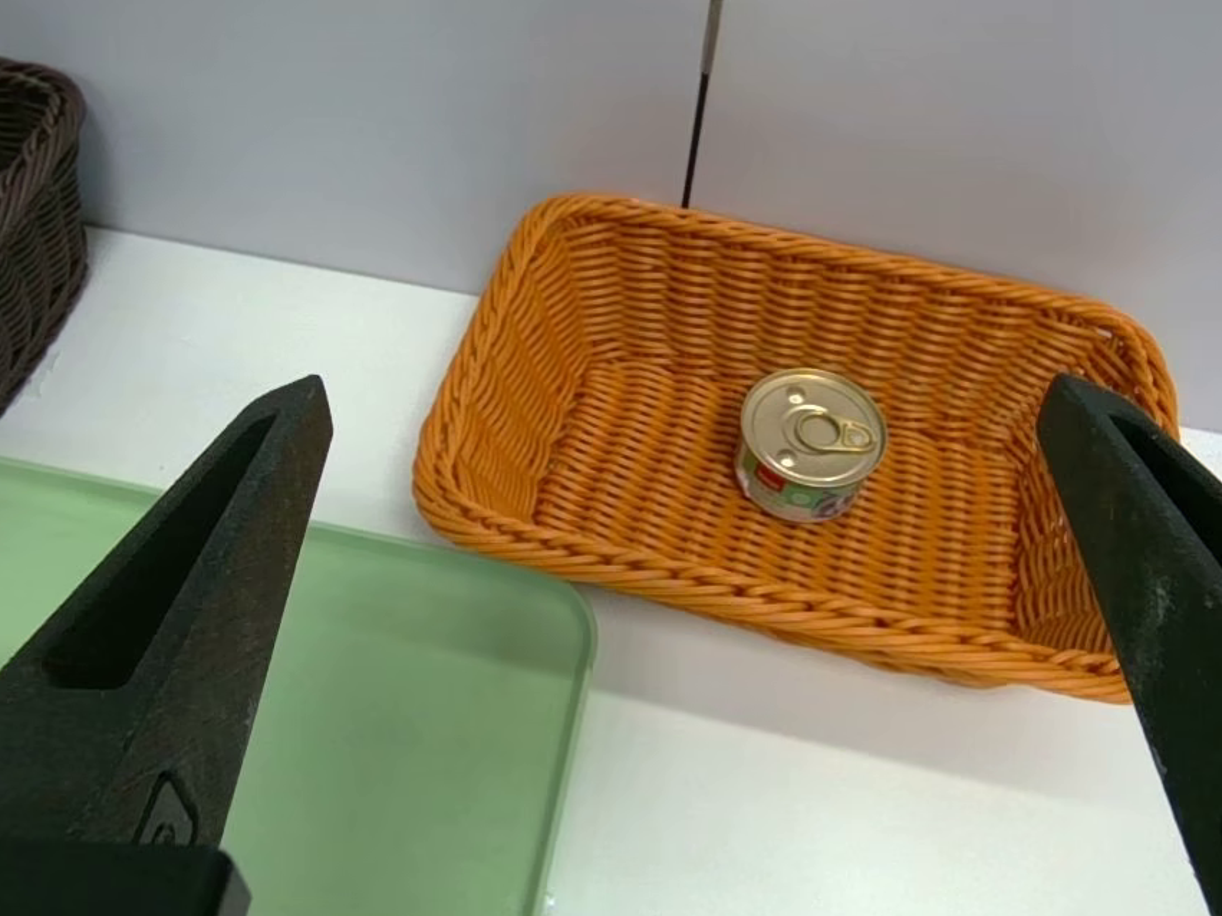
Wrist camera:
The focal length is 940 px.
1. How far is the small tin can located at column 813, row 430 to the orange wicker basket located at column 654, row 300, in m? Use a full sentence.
The real-world distance between the small tin can located at column 813, row 430 and the orange wicker basket located at column 654, row 300 is approximately 0.105 metres.
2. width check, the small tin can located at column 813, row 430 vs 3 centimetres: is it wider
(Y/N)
Y
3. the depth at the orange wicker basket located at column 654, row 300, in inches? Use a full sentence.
The orange wicker basket located at column 654, row 300 lies at roughly 18.5 inches from the camera.
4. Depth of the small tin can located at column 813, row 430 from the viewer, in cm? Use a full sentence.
The small tin can located at column 813, row 430 is at a depth of 43.0 centimetres.
